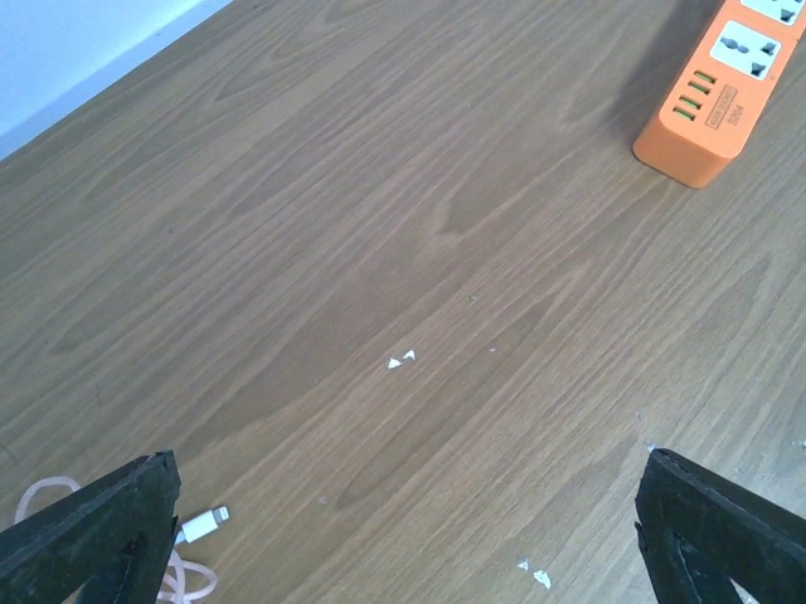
Between the orange power strip and the white plug at <203, 525>, the closer to the fingers is the white plug.
